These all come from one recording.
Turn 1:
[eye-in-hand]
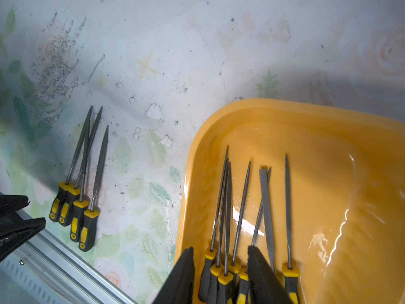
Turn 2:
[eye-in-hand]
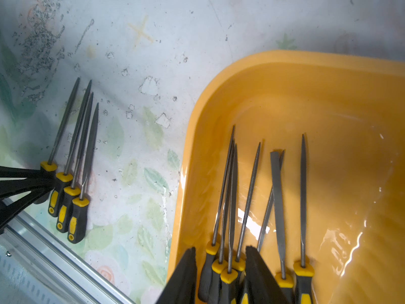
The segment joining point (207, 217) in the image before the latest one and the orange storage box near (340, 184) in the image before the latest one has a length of 140 millimetres.
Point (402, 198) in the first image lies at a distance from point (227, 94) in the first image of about 168 millimetres.
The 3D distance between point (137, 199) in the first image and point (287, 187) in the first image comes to 190 millimetres.
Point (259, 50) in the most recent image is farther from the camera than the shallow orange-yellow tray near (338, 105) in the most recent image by 21 millimetres.
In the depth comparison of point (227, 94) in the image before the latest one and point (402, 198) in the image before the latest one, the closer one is point (402, 198) in the image before the latest one.
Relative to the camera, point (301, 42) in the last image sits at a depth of 139 millimetres.
